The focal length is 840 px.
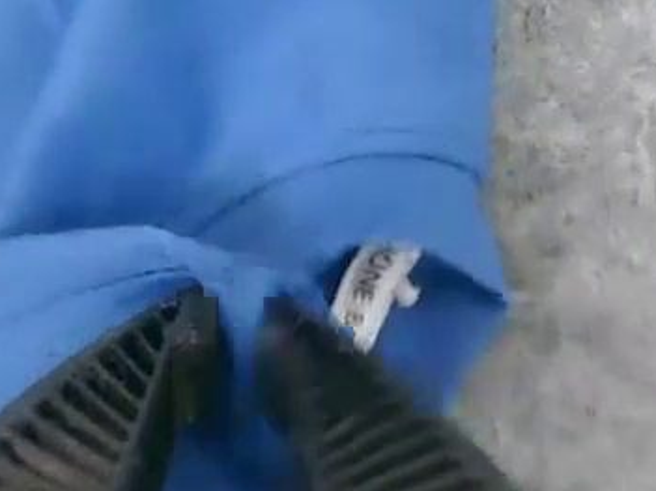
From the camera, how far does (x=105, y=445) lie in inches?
3.84

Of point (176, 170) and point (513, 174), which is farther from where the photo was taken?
point (513, 174)

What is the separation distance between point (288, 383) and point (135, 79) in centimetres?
5.8

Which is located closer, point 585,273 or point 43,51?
point 43,51

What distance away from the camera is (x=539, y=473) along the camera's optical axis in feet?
0.538

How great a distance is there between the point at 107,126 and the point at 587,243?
3.86 inches

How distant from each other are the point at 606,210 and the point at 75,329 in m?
0.108

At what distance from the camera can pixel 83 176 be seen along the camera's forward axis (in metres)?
0.136

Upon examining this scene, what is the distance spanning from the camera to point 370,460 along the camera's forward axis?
0.098 meters

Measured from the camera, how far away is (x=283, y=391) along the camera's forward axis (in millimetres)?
116

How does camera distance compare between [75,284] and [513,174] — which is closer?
[75,284]

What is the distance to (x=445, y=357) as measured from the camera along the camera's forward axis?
0.142 m

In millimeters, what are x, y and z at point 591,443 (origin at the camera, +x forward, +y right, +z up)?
(167, 50, -37)

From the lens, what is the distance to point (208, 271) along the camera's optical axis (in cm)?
13.2

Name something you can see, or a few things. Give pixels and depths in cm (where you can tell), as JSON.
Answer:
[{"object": "small white label", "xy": [374, 286], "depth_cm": 13.5}, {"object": "blue shirt", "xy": [135, 30]}]

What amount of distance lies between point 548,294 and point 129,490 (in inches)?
4.01

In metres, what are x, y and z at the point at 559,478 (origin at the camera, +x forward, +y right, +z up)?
(0.164, 0.043, -0.043)

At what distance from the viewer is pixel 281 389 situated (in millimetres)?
117
